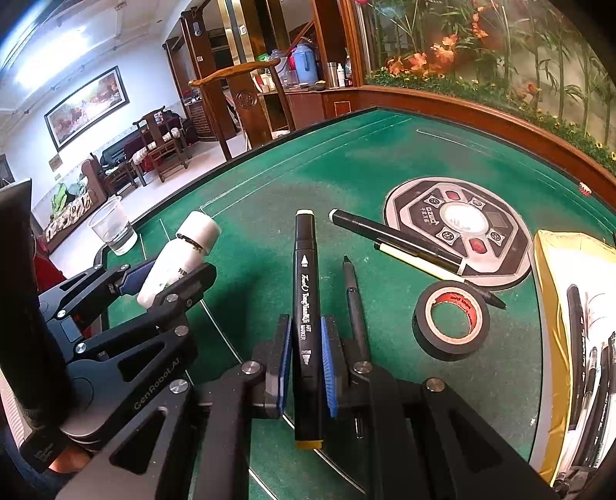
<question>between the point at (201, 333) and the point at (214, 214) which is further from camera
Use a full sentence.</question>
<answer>Of the two, the point at (201, 333) and the point at (214, 214), the farther is the point at (214, 214).</answer>
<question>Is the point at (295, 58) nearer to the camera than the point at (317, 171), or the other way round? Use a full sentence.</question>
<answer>Comparing the point at (317, 171) and the point at (295, 58), the smaller distance from the camera belongs to the point at (317, 171).</answer>
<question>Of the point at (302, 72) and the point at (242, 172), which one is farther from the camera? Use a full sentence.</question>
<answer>Measured from the camera, the farther of the point at (242, 172) and the point at (302, 72) is the point at (302, 72).</answer>
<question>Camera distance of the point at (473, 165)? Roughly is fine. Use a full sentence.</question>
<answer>The distance between the lens and the point at (473, 165) is 31 cm.</answer>
